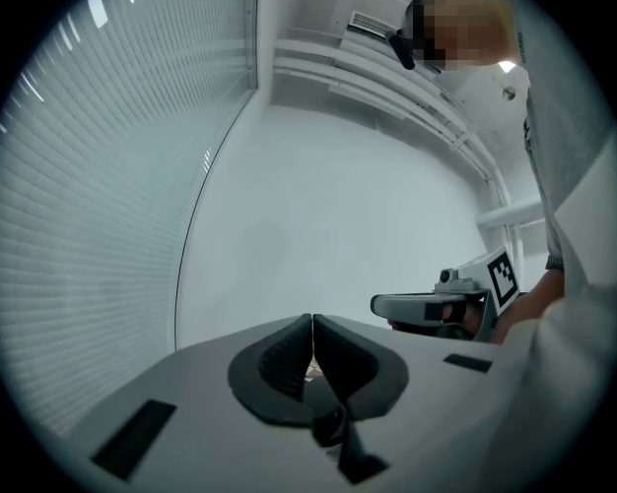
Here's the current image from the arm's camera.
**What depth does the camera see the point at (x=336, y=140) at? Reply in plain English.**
Around 106.3 cm.

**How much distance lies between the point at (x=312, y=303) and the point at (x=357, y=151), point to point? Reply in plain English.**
About 122.7 cm apart.

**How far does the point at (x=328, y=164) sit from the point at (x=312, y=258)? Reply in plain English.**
They're about 70.0 cm apart.

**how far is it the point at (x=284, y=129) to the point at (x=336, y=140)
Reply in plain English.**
About 44.0 cm apart.

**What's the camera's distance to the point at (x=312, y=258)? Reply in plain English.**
It's 88.6 cm away.

